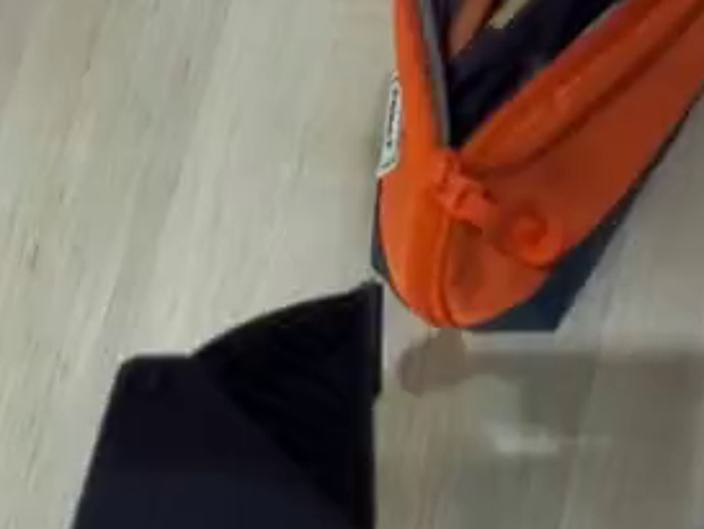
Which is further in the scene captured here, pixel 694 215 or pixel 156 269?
pixel 156 269

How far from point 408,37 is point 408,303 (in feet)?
0.292

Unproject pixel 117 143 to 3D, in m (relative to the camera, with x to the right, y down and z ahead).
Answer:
(-0.101, -0.052, 0.410)

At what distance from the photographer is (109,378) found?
1.280ft

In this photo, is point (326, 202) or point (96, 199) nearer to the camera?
point (326, 202)

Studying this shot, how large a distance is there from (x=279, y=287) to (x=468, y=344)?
0.080 meters

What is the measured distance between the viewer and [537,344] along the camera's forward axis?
35.0 cm

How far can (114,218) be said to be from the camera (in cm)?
40.3

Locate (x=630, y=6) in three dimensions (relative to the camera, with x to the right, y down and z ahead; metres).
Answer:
(0.082, -0.076, 0.273)

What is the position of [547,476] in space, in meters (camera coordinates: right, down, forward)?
(0.072, 0.077, 0.341)

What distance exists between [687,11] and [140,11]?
24.3cm

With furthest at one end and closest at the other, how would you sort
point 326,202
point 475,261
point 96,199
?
point 96,199, point 326,202, point 475,261

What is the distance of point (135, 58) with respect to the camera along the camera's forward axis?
41.6 cm

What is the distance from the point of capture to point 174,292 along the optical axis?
0.390 metres

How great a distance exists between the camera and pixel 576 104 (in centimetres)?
27.8

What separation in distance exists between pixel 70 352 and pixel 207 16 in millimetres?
155

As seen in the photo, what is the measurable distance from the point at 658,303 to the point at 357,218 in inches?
4.75

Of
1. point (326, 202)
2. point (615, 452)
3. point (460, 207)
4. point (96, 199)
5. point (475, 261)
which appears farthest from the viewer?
point (96, 199)

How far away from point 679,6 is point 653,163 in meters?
0.082

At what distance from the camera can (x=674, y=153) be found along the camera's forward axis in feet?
1.154

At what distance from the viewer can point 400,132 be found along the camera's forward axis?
297 millimetres

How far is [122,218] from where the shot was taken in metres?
0.402

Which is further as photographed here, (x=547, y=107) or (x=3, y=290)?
(x=3, y=290)
